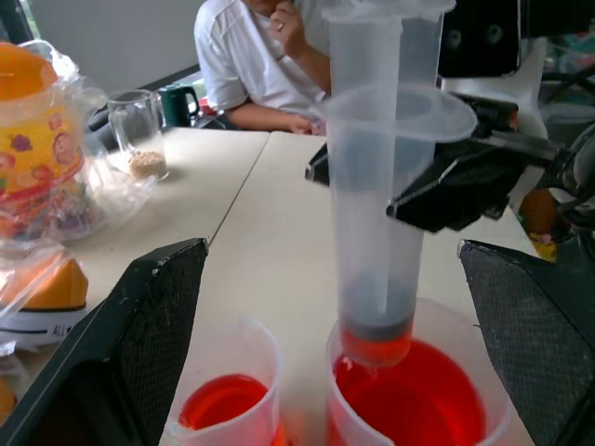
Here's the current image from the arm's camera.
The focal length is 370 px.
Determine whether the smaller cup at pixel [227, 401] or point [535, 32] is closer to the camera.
Point [535, 32]
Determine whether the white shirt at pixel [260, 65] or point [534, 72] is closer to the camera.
Point [534, 72]
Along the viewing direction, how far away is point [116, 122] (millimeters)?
Roughly 534 mm
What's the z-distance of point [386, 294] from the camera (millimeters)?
Roughly 151 mm
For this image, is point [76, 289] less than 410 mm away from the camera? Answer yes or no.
Yes
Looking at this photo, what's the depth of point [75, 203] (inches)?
Roughly 17.0 in
